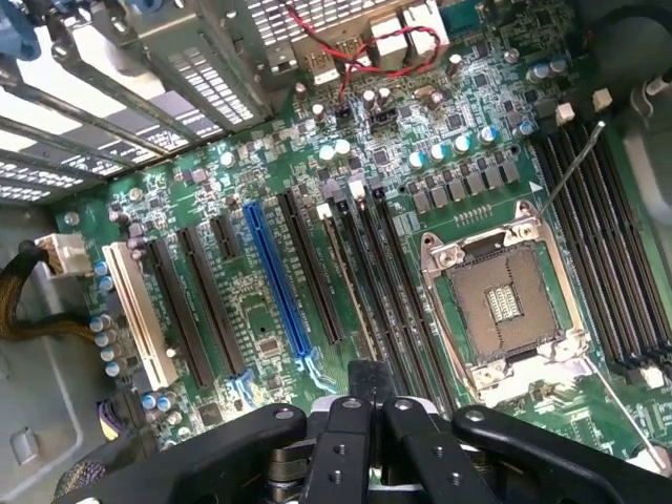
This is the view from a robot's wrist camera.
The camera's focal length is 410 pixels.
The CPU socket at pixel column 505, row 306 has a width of eight centimetres.
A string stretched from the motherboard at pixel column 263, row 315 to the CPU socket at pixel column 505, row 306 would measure fourteen centimetres.
